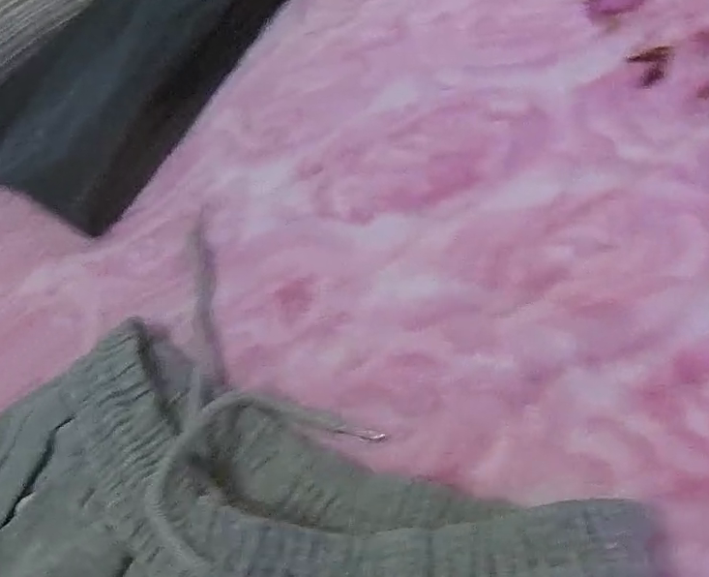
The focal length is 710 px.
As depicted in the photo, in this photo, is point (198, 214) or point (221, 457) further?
point (198, 214)

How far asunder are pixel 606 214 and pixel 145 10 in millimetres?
428

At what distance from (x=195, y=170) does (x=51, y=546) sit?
23.7cm

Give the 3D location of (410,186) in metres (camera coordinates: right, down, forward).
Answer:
(0.026, -0.049, 0.346)

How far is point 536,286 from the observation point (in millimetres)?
283

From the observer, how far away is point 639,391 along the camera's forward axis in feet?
0.79

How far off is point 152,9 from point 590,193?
407mm

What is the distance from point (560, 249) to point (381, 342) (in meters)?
0.08

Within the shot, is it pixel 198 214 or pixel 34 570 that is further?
pixel 198 214

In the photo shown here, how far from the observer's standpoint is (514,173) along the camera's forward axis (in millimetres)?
322

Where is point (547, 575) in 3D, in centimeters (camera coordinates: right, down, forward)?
(5.7, 8.3, 19.4)

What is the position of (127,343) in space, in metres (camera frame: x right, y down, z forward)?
(-0.115, 0.024, 0.354)

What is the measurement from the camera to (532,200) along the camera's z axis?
309mm

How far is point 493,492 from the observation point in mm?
244

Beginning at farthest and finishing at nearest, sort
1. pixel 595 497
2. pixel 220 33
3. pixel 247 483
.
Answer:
pixel 220 33 > pixel 247 483 > pixel 595 497

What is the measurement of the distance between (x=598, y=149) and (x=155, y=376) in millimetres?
231

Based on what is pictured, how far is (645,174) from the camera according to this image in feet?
0.95

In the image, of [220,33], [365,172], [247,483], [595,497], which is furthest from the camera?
[220,33]

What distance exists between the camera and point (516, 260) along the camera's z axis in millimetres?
295

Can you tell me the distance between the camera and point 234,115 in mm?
455

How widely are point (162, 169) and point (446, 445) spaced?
0.953 ft

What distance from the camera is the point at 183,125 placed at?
1.574 feet
